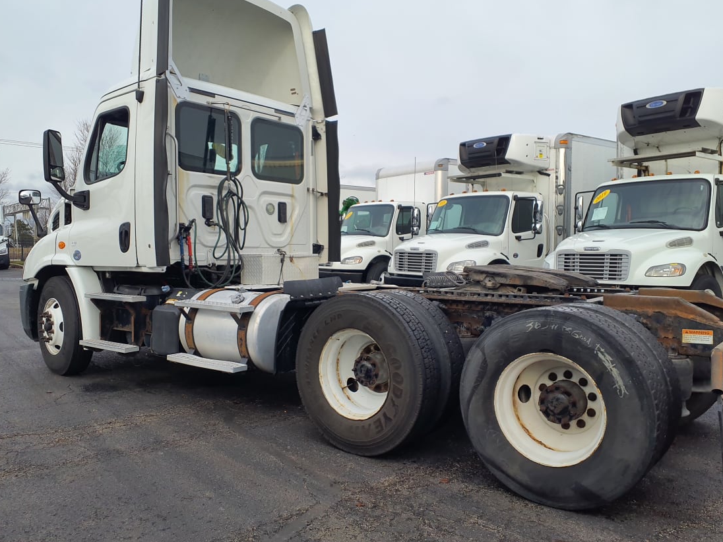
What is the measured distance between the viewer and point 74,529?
3.20m

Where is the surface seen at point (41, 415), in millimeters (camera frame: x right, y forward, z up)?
(-2769, 5316, -1249)

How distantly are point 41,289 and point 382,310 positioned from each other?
497 cm

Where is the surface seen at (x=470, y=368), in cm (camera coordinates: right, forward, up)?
(65, 372, -59)

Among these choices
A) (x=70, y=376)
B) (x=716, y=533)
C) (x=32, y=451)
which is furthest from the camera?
(x=70, y=376)

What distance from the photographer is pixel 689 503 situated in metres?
3.53

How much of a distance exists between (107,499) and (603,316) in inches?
118

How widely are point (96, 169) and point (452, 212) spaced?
7115 millimetres

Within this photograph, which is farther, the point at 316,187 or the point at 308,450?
the point at 316,187

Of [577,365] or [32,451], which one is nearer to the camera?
[577,365]

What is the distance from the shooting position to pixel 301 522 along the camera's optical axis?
326cm

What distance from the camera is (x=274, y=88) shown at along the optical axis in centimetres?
700

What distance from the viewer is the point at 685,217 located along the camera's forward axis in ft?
26.8

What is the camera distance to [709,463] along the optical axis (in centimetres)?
420

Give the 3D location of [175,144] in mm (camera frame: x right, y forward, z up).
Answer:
(-1732, 5724, 1178)

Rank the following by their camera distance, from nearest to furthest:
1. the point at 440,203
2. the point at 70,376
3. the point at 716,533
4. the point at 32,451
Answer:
the point at 716,533 → the point at 32,451 → the point at 70,376 → the point at 440,203

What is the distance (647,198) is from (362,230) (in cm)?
691

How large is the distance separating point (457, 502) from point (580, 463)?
726mm

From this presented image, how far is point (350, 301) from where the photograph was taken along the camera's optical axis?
434 cm

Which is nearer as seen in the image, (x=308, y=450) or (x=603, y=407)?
(x=603, y=407)

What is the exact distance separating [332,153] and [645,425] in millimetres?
4937

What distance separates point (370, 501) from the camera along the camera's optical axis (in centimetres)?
353

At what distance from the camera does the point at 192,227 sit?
19.4 feet
